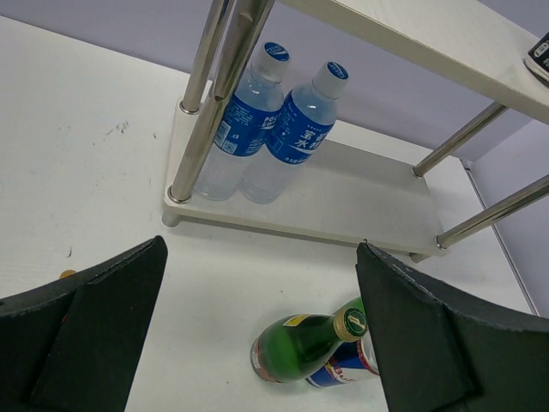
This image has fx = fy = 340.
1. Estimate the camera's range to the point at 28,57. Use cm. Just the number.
51.3
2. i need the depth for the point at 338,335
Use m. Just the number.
0.300
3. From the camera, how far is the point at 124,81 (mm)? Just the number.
566
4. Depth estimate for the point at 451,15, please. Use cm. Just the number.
32.7
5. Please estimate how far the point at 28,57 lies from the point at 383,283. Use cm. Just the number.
63.2
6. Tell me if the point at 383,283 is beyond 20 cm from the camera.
No
